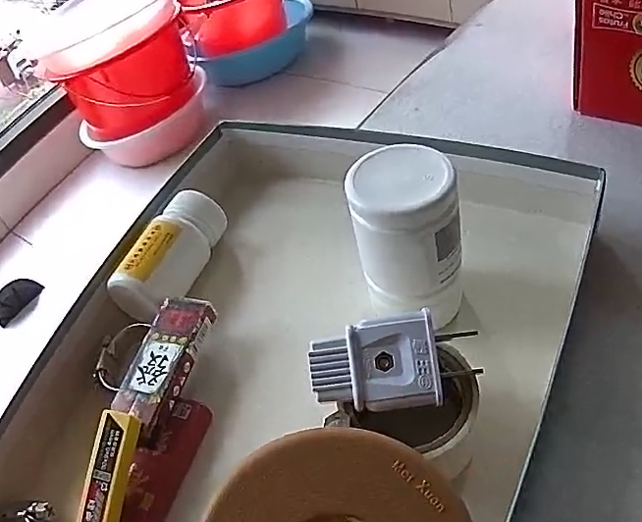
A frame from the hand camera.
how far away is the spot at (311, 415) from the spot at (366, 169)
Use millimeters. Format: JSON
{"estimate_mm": 96}

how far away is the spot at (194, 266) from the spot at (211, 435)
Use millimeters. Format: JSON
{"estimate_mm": 84}

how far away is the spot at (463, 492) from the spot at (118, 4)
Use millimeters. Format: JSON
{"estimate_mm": 1210}

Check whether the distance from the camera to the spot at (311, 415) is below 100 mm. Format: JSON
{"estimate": false}

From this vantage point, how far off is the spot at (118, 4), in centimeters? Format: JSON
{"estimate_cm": 112.3}

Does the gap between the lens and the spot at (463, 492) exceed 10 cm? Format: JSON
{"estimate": true}

